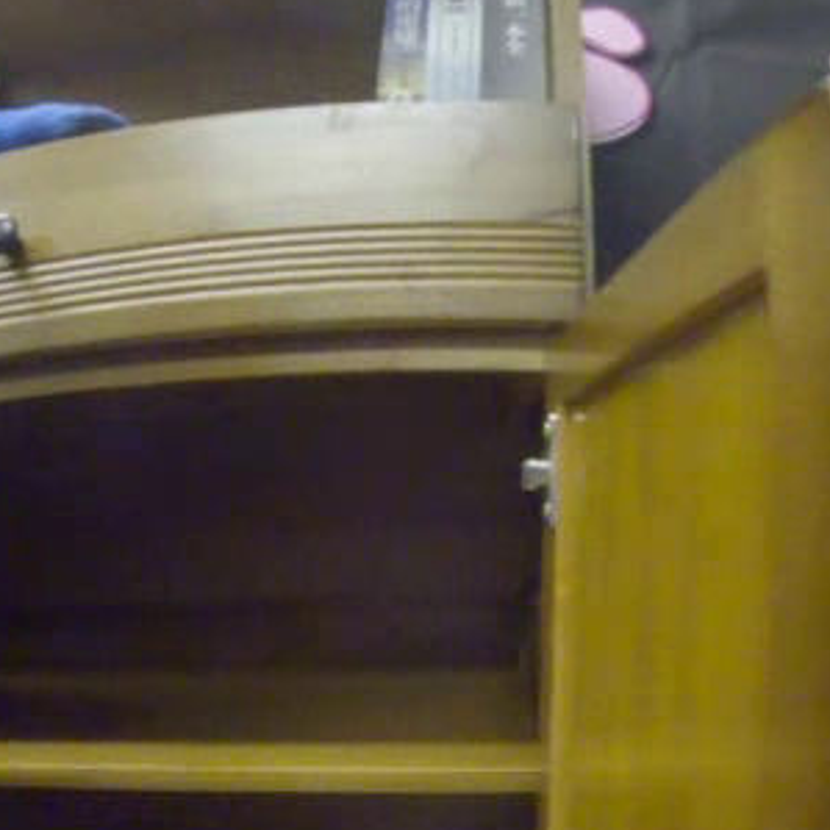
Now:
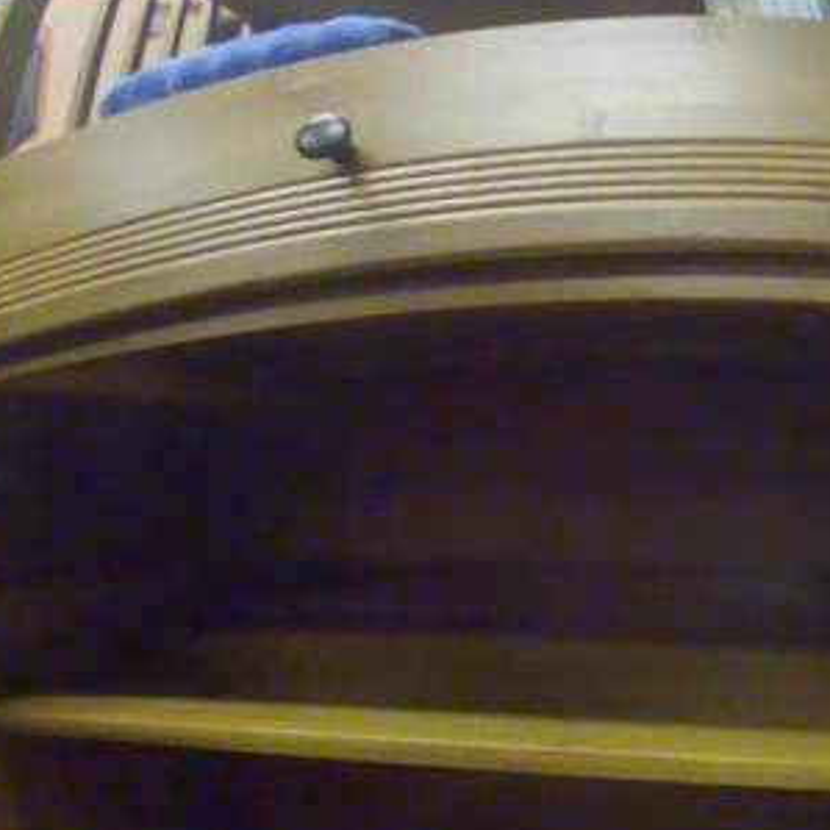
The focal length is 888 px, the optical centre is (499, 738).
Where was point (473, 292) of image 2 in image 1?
[114, 378]
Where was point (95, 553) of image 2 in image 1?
out of view
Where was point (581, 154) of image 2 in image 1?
[210, 248]
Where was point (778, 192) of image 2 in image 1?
[372, 273]
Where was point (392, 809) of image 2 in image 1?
out of view
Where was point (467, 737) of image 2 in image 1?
[125, 760]
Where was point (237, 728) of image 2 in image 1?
out of view
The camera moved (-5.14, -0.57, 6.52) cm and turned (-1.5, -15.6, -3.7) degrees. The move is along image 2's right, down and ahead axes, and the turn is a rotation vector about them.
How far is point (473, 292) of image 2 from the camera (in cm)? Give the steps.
In image 1: (114, 378)
Lens distortion: too large to triangulate
Depth ≈ 29.6 cm
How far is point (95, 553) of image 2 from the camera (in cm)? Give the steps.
In image 1: out of view, so can't triangulate
Depth ≈ 49.9 cm
